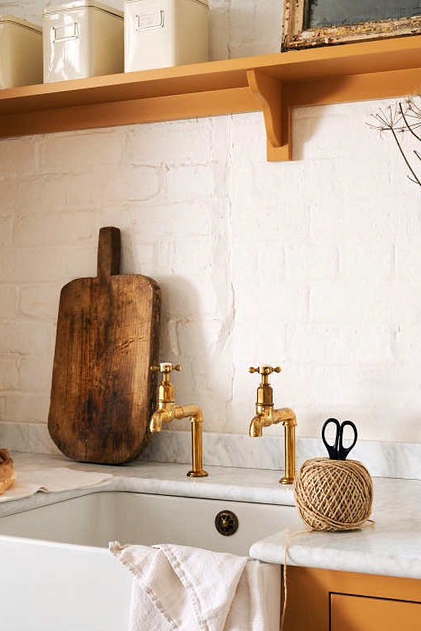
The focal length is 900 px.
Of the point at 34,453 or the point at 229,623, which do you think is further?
the point at 34,453

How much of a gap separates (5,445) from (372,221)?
1073mm

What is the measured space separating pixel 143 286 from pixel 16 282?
40 centimetres

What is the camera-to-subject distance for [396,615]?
1.24 metres

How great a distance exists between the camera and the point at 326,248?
193 cm

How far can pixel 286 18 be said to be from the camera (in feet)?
6.07

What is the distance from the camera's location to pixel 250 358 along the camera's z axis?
2.00 metres

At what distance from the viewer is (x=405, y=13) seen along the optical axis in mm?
1749

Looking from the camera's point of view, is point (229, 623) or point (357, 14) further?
point (357, 14)

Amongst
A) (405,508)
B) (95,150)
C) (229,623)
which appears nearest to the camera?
(229,623)

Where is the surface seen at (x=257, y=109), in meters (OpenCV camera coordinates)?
(0.10, -0.45, 1.99)

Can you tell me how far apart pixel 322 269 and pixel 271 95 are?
380 millimetres

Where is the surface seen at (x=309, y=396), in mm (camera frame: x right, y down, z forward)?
(212, 174, 1937)

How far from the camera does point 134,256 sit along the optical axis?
2.13 metres

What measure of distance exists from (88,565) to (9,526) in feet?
1.04

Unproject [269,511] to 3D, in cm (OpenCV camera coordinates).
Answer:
(11, 37, 172)

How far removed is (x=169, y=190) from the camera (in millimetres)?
2098

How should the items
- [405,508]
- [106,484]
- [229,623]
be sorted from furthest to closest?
[106,484] → [405,508] → [229,623]

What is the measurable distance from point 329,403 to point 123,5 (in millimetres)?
1036

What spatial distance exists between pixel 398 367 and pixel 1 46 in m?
1.18

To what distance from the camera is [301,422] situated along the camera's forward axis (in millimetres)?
1941

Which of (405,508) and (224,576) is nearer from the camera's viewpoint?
(224,576)

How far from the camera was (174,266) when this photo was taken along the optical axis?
6.85ft
